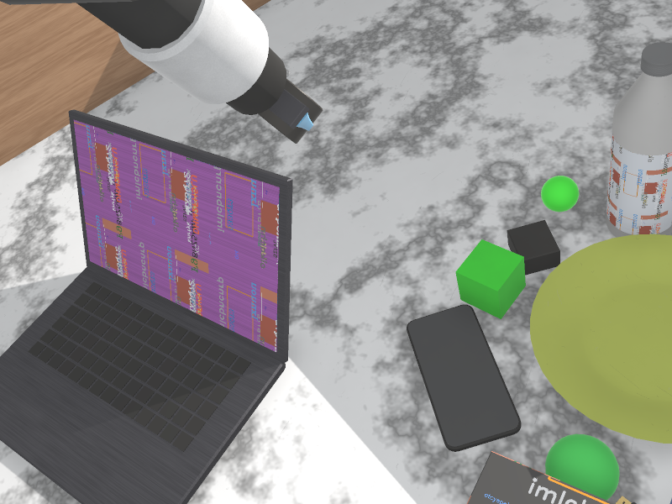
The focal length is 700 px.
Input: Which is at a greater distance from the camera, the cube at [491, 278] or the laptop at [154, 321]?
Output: the laptop
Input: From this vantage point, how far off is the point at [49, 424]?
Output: 74.4cm
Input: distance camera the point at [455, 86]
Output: 95.8cm
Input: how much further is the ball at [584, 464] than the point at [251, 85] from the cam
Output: 13.0cm
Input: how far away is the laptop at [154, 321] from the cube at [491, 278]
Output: 38.3cm
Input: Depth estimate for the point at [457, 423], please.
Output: 63.8cm
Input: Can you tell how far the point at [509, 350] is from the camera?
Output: 68.2cm
